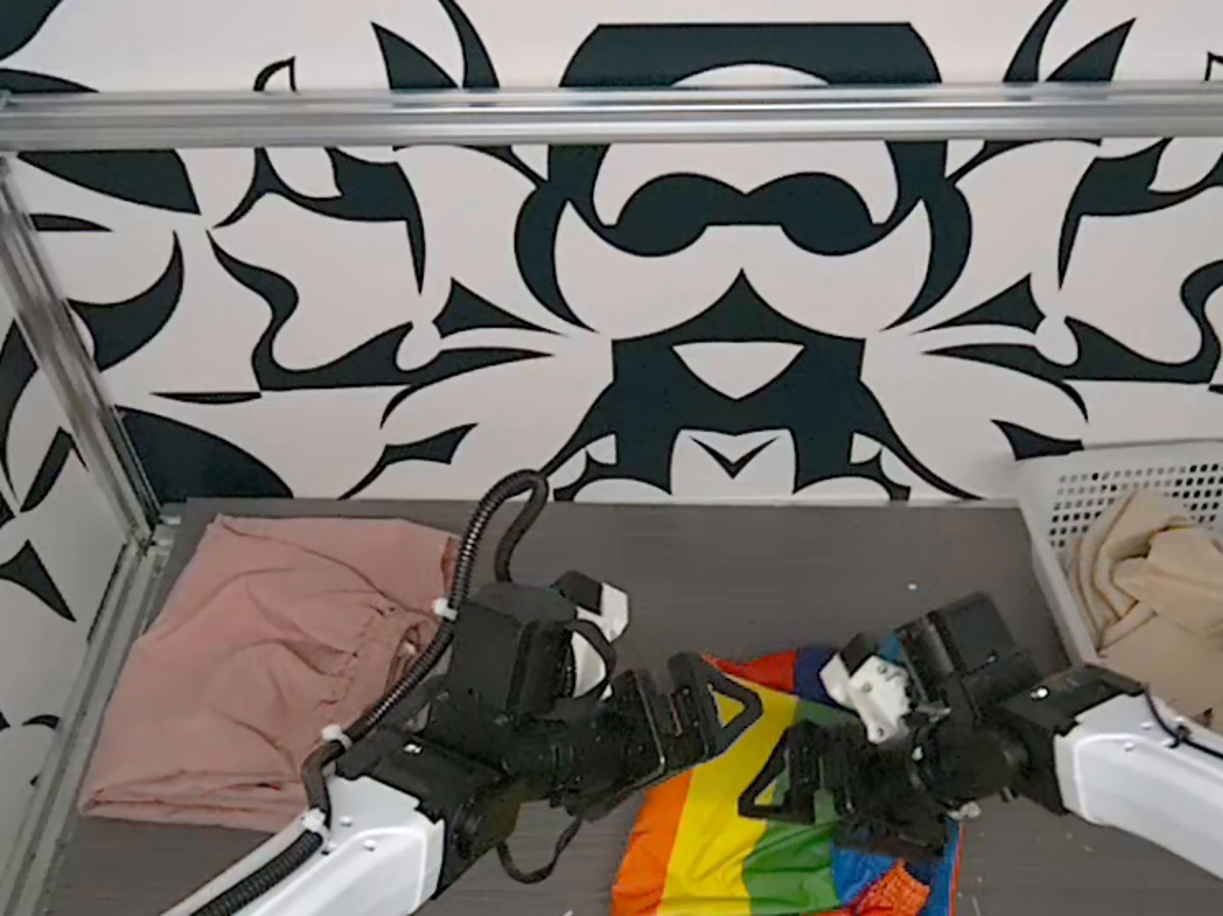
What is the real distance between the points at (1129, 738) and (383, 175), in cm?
74.2
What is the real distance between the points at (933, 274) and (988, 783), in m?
0.555
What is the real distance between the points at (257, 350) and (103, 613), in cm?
31.1
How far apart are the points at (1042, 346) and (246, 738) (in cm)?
78.9
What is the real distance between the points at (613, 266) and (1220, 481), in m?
0.599
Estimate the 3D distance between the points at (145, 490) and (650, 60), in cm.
66.9
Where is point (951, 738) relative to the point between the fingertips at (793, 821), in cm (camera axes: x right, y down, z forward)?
8.8, -7.0, -12.5
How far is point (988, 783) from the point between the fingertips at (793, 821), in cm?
21.8
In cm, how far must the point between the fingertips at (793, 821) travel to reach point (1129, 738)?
31.7
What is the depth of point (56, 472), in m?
1.155
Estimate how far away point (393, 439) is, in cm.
123.2
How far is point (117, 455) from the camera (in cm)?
120.6
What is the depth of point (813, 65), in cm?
94.6
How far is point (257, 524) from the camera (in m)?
1.206
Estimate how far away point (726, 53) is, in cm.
95.1
